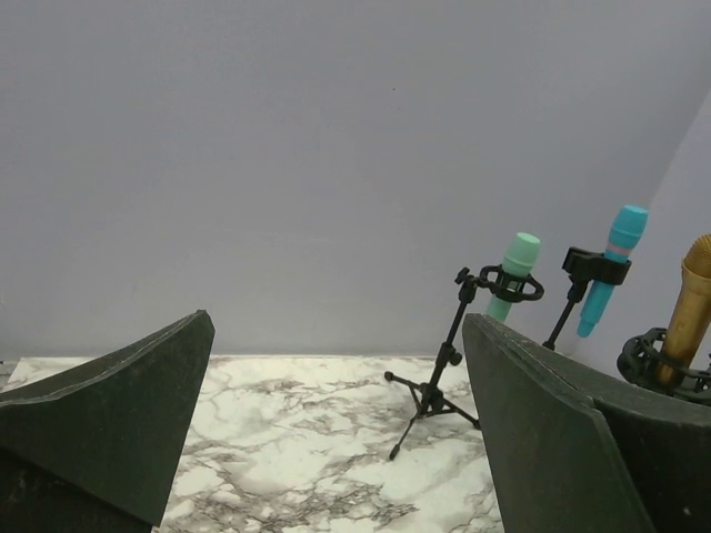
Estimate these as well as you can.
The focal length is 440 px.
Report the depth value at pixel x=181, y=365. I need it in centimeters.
Roughly 12.3 centimeters.
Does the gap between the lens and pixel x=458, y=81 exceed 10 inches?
Yes
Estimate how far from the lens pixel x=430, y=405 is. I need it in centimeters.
71.1 centimeters, roughly.
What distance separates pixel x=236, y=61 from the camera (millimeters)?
Somewhere near 575 millimeters.
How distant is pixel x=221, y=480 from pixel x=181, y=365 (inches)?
Close to 20.3 inches.
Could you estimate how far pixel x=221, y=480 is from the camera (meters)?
It's 0.559 meters away.
